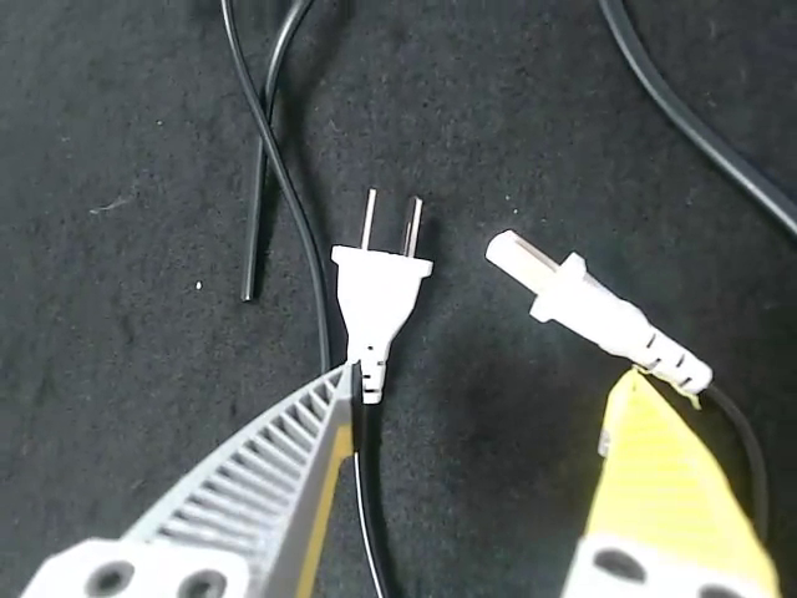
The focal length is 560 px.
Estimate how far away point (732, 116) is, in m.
0.131
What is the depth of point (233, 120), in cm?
17.6
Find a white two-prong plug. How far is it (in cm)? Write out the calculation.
Location: (377, 280)
Edges: (339, 301), (418, 289)
Size in pixels = sqrt((418 - 339)**2 + (301 - 289)**2) = 80 px
Real size ~ 2.0 cm
Distance from the camera = focal length * real size / size in pixels = 560 * 2.0 / 80 = 14.0 cm
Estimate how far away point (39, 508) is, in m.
0.177
